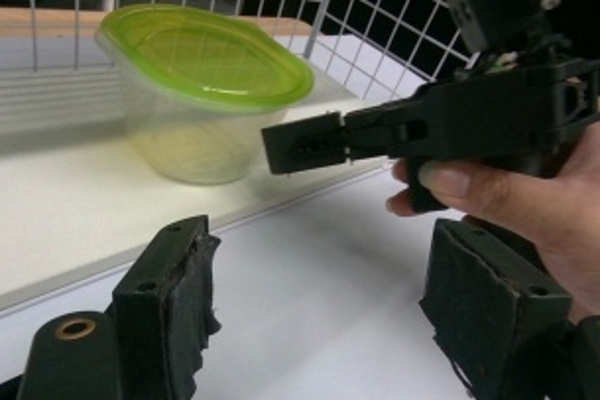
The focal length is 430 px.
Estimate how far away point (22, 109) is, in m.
0.236
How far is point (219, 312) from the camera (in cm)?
20.1
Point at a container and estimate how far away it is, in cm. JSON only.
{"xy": [213, 79], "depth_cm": 20.8}
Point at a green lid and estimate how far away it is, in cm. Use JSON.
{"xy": [201, 54], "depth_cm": 22.8}
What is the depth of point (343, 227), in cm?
27.8
